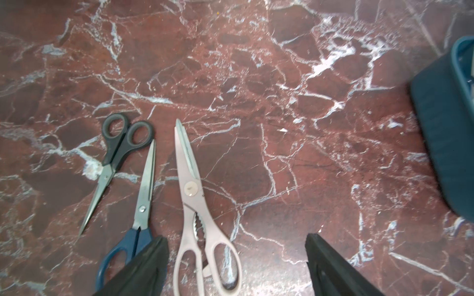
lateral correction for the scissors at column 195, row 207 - 1.9 in left
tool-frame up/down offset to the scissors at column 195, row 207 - 2.4 in down
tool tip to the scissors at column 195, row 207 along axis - 3.3 in
